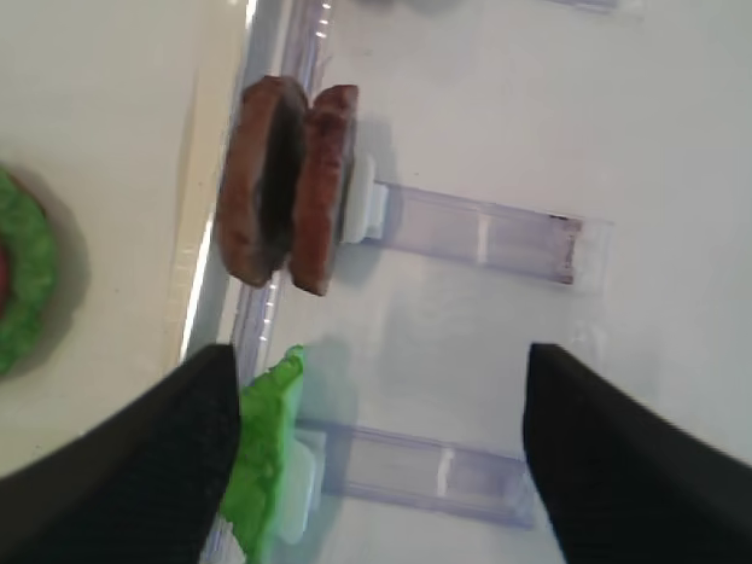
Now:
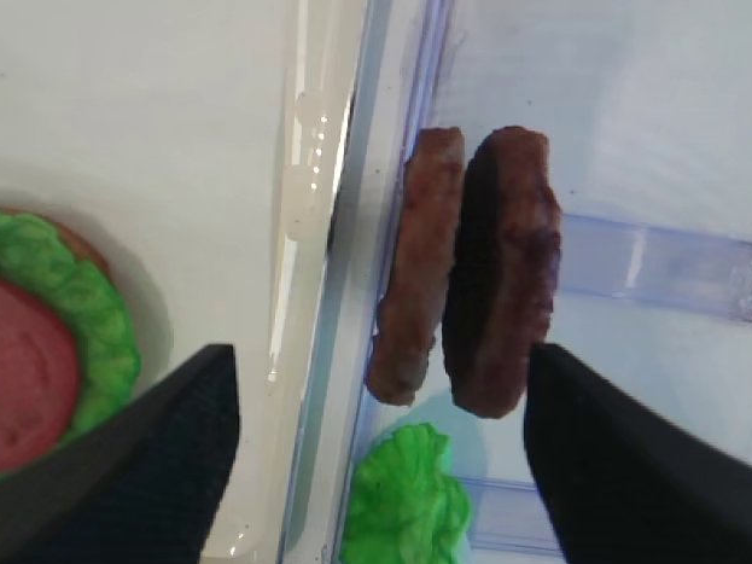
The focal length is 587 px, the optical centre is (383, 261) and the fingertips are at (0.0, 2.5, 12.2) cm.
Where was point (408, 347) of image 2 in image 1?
[237, 195]
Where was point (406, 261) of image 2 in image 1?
[238, 133]
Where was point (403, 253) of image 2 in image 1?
[237, 129]
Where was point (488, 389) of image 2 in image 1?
[301, 242]
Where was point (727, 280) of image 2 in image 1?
[543, 248]
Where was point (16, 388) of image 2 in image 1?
out of view
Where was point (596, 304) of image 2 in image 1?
[427, 261]
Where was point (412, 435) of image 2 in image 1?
[286, 370]
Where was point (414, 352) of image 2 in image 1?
[242, 199]
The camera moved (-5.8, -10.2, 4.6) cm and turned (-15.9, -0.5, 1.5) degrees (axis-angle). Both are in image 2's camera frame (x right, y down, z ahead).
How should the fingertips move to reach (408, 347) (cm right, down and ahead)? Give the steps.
Match in image 1: (237, 195)
Lens distortion: small
With the camera's turn undone = (237, 195) rotated by (15.9, 0.5, -1.5) degrees = (228, 25)
Parallax in y = 25 - 347 = -322 px
Pixels from centre = 25 - 261 = -236 px
Depth = (focal length × move down - pixels from centre × move ahead) / parallax = (587 × (-10.2) - (-236) × 4.6) / (-322) = (-5987.4 - (-1085.6)) / (-322) = -4901.8 / (-322) = 15.2 cm
Right of the camera = (x - centre x) × depth / focal length = (408 - 383) × 15.2 / 587 = 0.6 cm
Down from the camera = (y - centre y) × depth / focal length = (347 - 261) × 15.2 / 587 = 2.2 cm
From the fingertips = (right, down, depth) - fingertips = (0.6, 2.2, 15.2) - (0.0, 2.5, 12.2) = (0.6, -0.3, 3.0) cm
Between the fingers? no
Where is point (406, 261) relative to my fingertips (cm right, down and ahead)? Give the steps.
Match in image 1: (238, 133)
Lens distortion: small
With the camera's turn undone = (238, 133) rotated by (15.9, 0.5, -1.5) degrees = (222, -49)
Parallax in y = -49 - 261 = -310 px
Pixels from centre = -49 - 261 = -310 px
Depth = (focal length × move down - pixels from centre × move ahead) / parallax = (587 × (-10.2) - (-310) × 4.6) / (-310) = (-5987.4 - (-1426)) / (-310) = -4561.4 / (-310) = 14.7 cm
Right of the camera = (x - centre x) × depth / focal length = (406 - 383) × 14.7 / 587 = 0.6 cm
Down from the camera = (y - centre y) × depth / focal length = (261 - 261) × 14.7 / 587 = 0.0 cm
From the fingertips = (right, down, depth) - fingertips = (0.6, 0.0, 14.7) - (0.0, 2.5, 12.2) = (0.6, -2.5, 2.5) cm
Between the fingers? no
